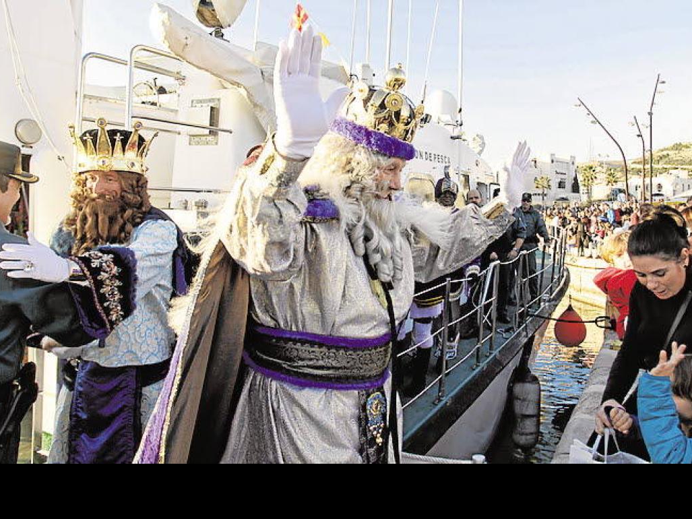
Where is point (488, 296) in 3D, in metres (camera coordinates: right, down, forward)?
(1.77, 0.46, 6.98)

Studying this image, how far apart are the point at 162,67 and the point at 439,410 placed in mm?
5083

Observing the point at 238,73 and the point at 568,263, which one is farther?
the point at 568,263

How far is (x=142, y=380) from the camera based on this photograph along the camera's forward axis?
254 centimetres

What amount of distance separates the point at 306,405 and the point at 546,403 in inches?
260

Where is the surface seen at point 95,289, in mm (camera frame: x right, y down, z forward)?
(-883, 106, 2055)

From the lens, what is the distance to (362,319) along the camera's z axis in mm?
1868

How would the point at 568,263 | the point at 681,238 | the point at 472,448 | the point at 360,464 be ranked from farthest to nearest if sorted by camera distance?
the point at 568,263, the point at 472,448, the point at 681,238, the point at 360,464

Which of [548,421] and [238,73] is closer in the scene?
[238,73]

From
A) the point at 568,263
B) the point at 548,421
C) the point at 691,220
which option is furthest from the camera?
the point at 568,263

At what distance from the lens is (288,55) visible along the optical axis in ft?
4.63

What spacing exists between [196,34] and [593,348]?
8.97 metres

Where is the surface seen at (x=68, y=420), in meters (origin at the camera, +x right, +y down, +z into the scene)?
(-1.21, 0.71, 2.55)

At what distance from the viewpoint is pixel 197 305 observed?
1.74 meters

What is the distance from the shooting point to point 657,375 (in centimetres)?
209

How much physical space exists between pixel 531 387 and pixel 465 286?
123cm

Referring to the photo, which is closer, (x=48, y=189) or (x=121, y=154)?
(x=121, y=154)

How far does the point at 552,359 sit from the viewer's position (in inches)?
381

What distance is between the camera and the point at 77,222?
101 inches

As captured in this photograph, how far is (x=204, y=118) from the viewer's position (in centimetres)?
621

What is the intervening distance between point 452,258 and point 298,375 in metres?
1.00

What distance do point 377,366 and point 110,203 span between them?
4.69 feet

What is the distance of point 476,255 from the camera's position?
2.52m
